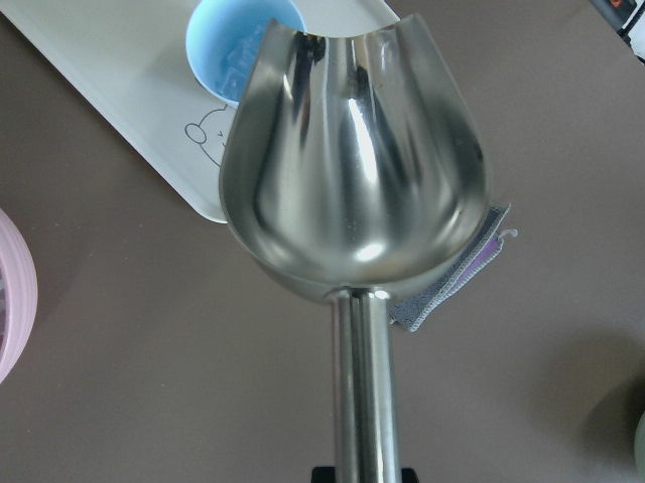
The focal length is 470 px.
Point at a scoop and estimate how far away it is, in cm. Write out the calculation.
Position in the image: (354, 171)
Edges: (273, 278), (488, 190)
Span in the image = √((488 − 273)² + (278 − 190)²) = 232 px
Real span ≈ 6.6 cm
Distance = focal length × real span ÷ span in the image = 470 × 6.6 ÷ 232 = 13.4 cm
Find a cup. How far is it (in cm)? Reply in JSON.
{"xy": [238, 45], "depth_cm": 32.0}
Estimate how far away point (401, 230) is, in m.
0.123
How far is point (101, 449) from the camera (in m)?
0.384
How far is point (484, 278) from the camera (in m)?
0.393
